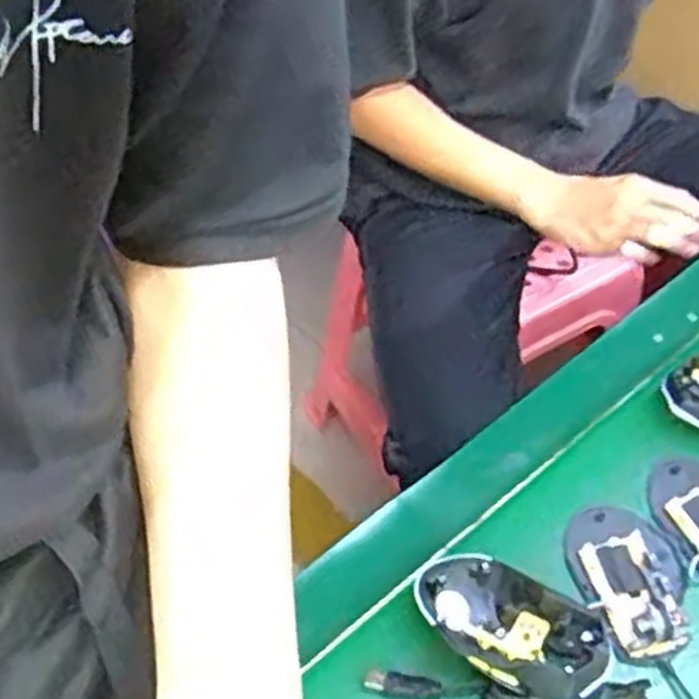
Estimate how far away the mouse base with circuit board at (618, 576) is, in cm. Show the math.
Opposite edges: (585, 509), (679, 651)
True size ≈ 11.2 cm
Apparent size = √((679 - 585)² + (651 - 509)²) = 170 px
Focal length ≈ 920 px
Distance from the camera = focal length · true size / apparent size = 920 · 11.2 / 170 = 60.6 cm
